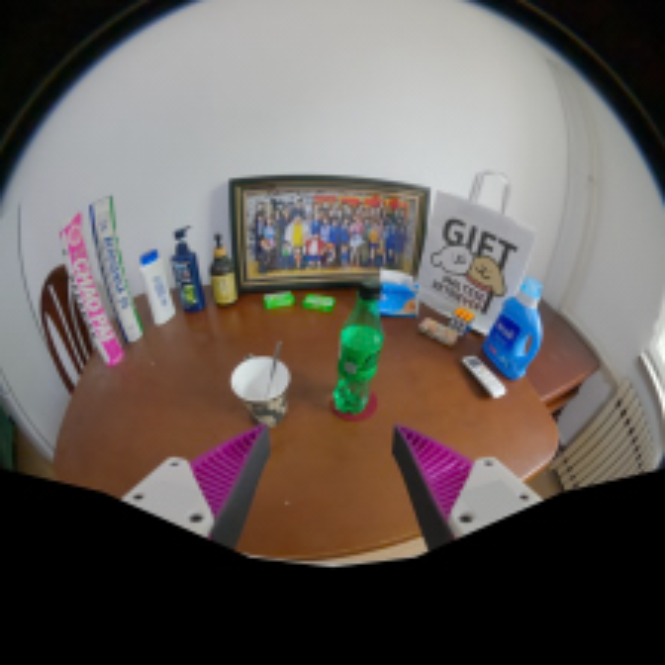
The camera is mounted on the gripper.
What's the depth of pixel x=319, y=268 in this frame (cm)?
around 78.7cm
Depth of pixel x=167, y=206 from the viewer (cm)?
around 61.9cm
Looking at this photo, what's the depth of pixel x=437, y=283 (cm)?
around 72.7cm
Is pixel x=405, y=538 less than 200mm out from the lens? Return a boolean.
false
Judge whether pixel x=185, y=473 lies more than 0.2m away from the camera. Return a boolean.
false
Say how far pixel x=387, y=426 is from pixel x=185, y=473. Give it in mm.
around 409mm
